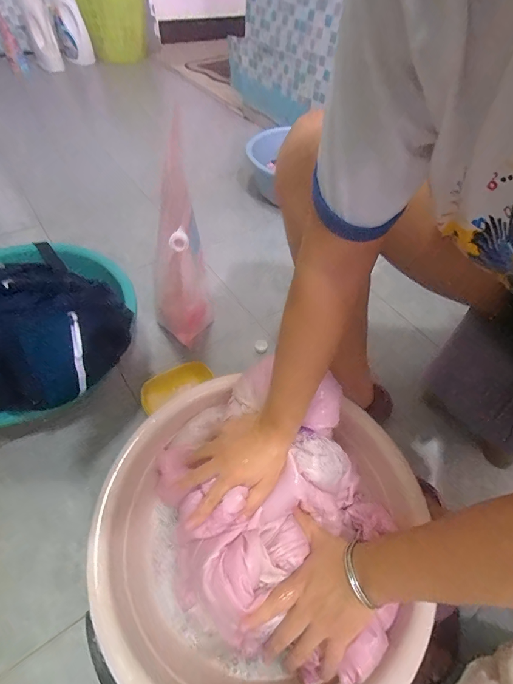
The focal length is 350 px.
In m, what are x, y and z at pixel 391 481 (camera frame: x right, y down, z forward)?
(0.184, 0.189, 0.470)

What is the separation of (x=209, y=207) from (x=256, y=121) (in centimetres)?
51.4

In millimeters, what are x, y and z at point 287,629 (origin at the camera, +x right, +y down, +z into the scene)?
(33, 309, 371)

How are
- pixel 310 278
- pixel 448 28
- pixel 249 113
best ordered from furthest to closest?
pixel 249 113
pixel 310 278
pixel 448 28

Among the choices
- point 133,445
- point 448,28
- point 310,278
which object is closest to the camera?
point 448,28

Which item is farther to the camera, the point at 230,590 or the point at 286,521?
the point at 286,521

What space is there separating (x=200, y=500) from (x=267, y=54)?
1.442 m

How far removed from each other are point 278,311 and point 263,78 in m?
1.001

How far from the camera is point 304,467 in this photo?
1.382 ft

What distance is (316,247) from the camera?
13.23 inches

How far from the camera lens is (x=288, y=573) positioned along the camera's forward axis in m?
0.395

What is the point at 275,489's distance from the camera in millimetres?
424

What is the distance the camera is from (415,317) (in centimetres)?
81.8

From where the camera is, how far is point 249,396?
0.471 m

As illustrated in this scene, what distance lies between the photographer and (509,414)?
44.9 centimetres

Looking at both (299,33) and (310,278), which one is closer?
(310,278)

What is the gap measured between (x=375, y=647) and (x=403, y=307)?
2.156ft

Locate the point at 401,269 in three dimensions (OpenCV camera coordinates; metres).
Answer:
(0.188, -0.094, 0.451)

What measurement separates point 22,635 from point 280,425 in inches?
16.72

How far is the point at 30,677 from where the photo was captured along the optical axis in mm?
422

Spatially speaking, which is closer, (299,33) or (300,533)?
(300,533)

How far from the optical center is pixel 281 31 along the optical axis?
1154 millimetres

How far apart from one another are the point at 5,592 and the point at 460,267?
2.414 ft
